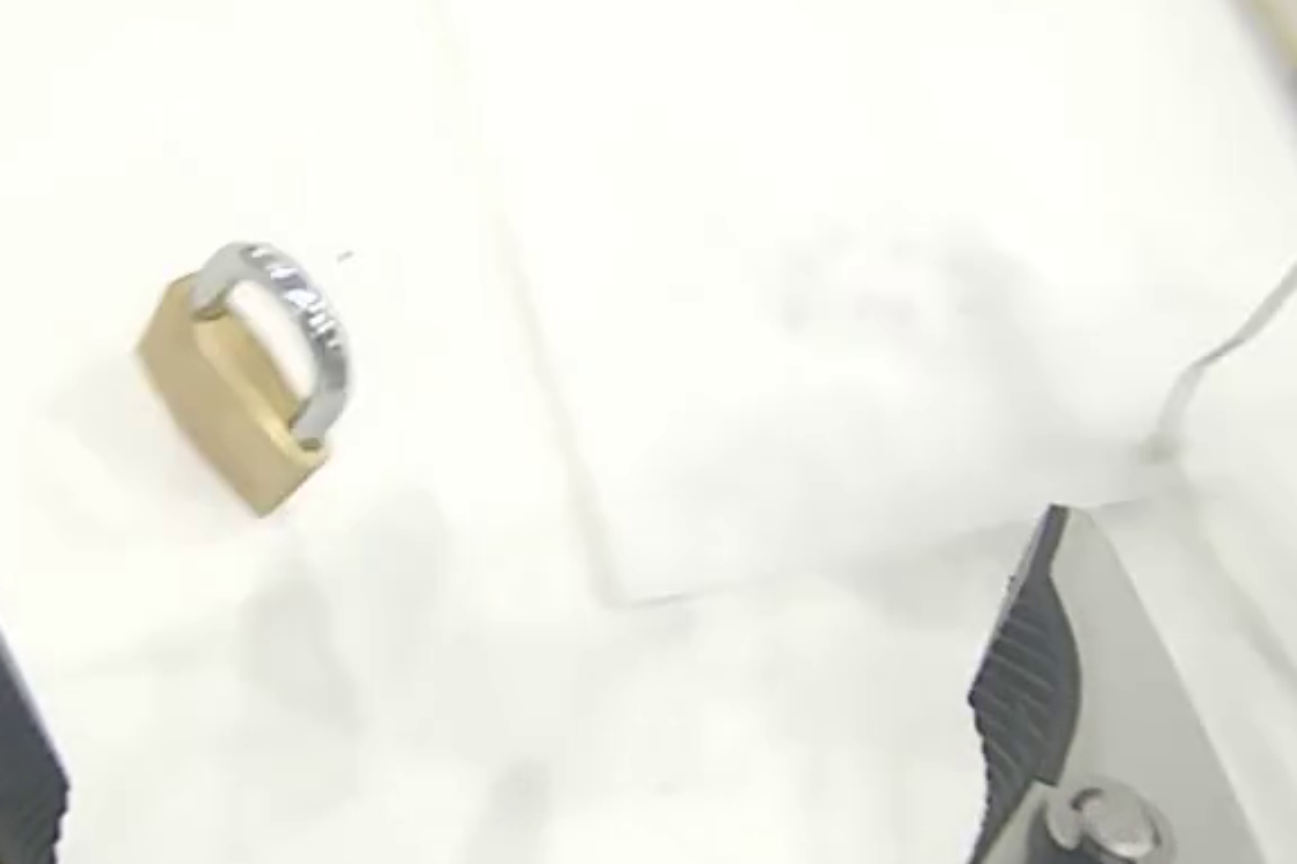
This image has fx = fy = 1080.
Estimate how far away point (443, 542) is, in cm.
25.2
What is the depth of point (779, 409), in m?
0.317
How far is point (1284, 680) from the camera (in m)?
0.411
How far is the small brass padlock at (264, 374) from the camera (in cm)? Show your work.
Real size ≈ 4.3 cm
Edge pixels: (184, 276), (327, 450)
Size in the image = √((327 − 184)² + (450 − 276)²) = 225 px
Distance = focal length × real size ÷ size in the image = 1080 × 4.3 ÷ 225 = 20.6 cm
